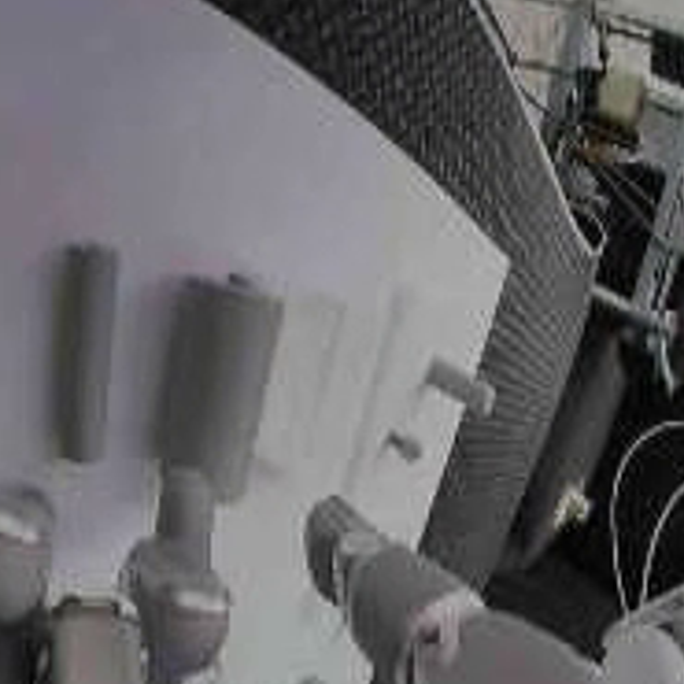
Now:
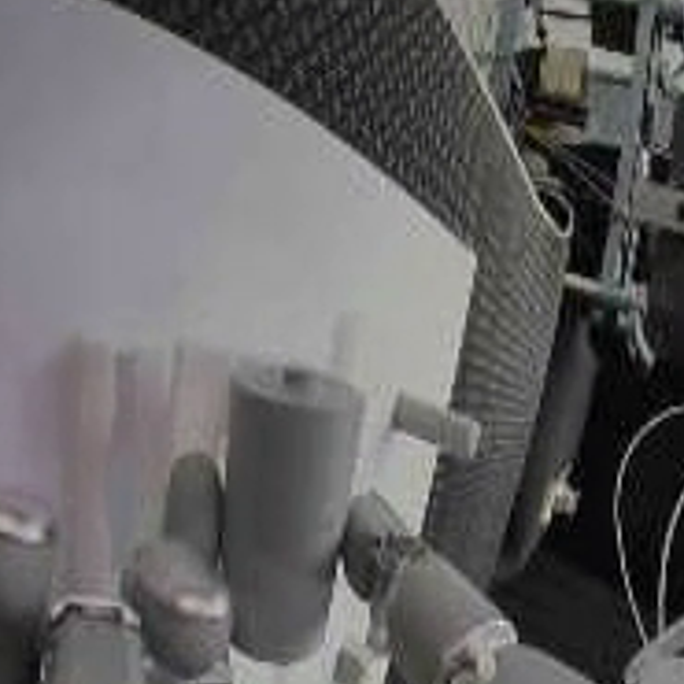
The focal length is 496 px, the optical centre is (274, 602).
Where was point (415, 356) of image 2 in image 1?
[448, 330]
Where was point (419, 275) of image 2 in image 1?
[455, 265]
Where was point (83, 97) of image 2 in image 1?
[251, 108]
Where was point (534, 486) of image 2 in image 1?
[550, 482]
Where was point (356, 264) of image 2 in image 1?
[409, 248]
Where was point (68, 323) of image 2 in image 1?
[225, 251]
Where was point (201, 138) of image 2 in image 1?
[317, 145]
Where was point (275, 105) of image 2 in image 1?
[365, 127]
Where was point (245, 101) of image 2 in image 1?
[347, 123]
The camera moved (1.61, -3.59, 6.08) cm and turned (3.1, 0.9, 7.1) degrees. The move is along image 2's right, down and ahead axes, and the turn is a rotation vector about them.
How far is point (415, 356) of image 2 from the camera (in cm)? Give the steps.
Same point in image 1: (448, 330)
Lens distortion: too large to triangulate
Depth: about 24.9 cm
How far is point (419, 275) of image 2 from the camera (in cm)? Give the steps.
Same point in image 1: (455, 265)
Lens distortion: too large to triangulate
Depth: about 22.6 cm
